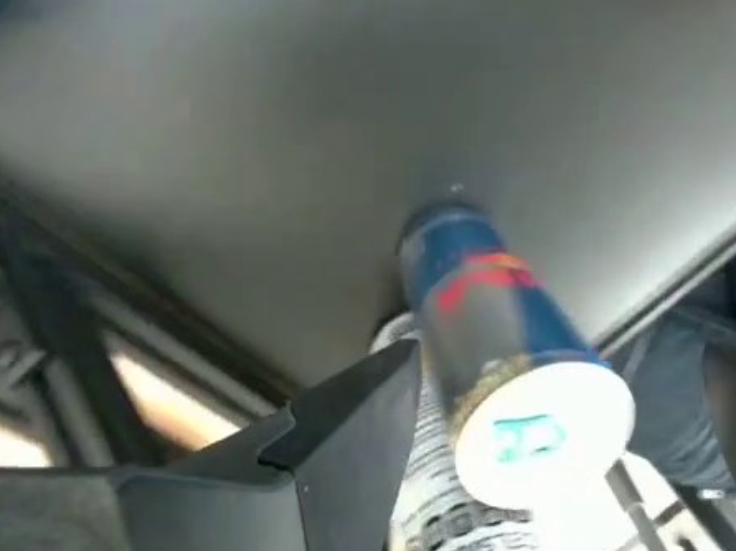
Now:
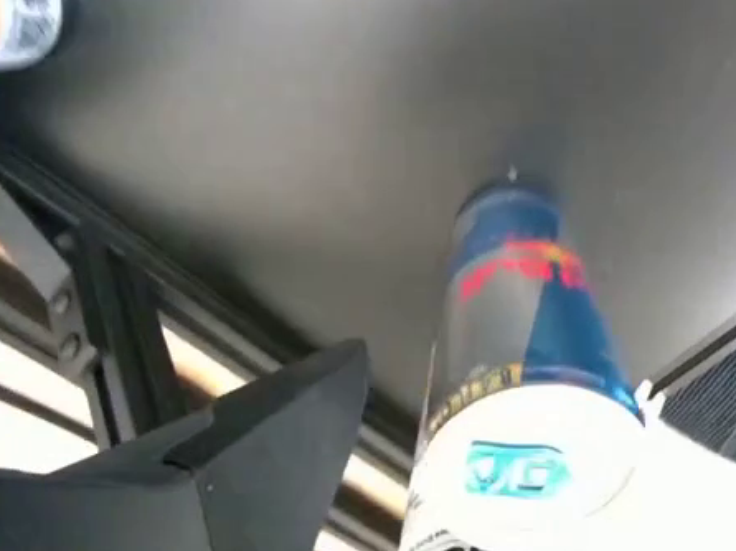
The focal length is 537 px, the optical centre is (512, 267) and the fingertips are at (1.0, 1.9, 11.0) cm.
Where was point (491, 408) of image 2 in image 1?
[509, 392]
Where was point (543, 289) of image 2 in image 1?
[513, 292]
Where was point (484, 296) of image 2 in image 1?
[468, 305]
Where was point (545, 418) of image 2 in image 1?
[546, 395]
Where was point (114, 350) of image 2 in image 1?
[63, 355]
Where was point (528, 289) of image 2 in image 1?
[503, 294]
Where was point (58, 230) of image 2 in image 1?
out of view
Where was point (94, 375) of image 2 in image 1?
[35, 383]
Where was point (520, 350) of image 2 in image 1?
[517, 343]
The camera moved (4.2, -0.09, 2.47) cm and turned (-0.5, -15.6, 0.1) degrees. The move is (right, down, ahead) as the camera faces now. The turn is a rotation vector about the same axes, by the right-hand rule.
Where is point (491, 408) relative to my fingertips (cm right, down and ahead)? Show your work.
In image 1: (509, 392)
Lens distortion: small
Corrected for the turn = (509, 392) rotated by (0.5, 15.6, -0.1) degrees = (659, 391)
Parallax in x = 659 − 491 = 168 px
Pixels from centre = 659 − 512 = 147 px
Depth = (focal length × move right − pixels from centre × move ahead) / parallax = (537 × 4.2 − 147 × 2.47) / 168 = (2255.4 − 363.09) / 168 = 1892.31 / 168 = 11.3 cm
Right of the camera = (x − centre x) × depth / focal length = (491 − 512) × 11.3 / 537 = -0.4 cm
Down from the camera = (y − centre y) × depth / focal length = (408 − 267) × 11.3 / 537 = 3.0 cm
From the fingertips = (right, down, depth) − fingertips = (-0.4, 3.0, 11.3) − (1.0, 1.9, 11.0) = (-1.4, 1.1, 0.3) cm
Would the fingertips close on that exact spot? maybe
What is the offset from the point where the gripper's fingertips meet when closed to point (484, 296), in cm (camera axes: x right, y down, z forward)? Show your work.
In image 1: (468, 305)
Lens distortion: small
Corrected for the turn = (468, 305) rotated by (0.5, 15.6, -0.1) degrees = (616, 301)
Parallax in x = 616 − 484 = 132 px
Pixels from centre = 616 − 512 = 104 px
Depth = (focal length × move right − pixels from centre × move ahead) / parallax = (537 × 4.2 − 104 × 2.47) / 132 = (2255.4 − 256.88) / 132 = 1998.52 / 132 = 15.1 cm
Right of the camera = (x − centre x) × depth / focal length = (484 − 512) × 15.1 / 537 = -0.8 cm
Down from the camera = (y − centre y) × depth / focal length = (296 − 267) × 15.1 / 537 = 0.8 cm
From the fingertips = (right, down, depth) − fingertips = (-0.8, 0.8, 15.1) − (1.0, 1.9, 11.0) = (-1.8, -1.1, 4.1) cm
Would the fingertips close on that exact spot? no
